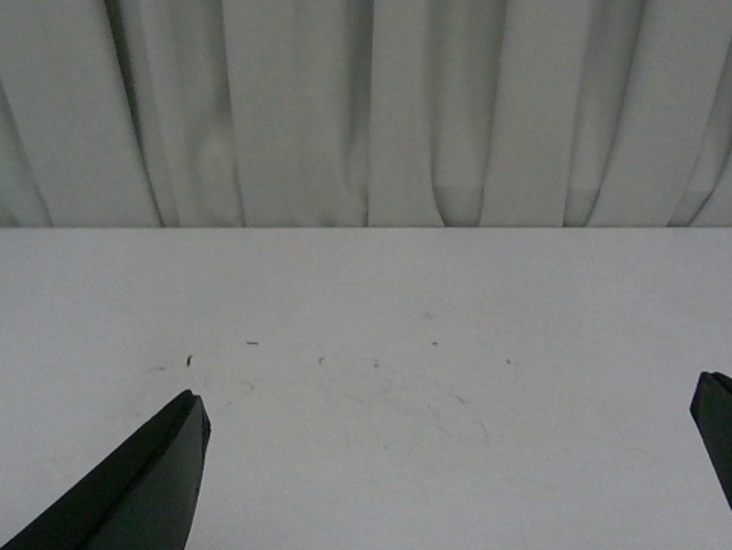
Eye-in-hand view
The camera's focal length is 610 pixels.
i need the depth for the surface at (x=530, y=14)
about 0.524 meters
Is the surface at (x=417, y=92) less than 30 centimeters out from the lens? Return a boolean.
false
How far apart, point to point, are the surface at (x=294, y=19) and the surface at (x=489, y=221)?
about 0.280 meters
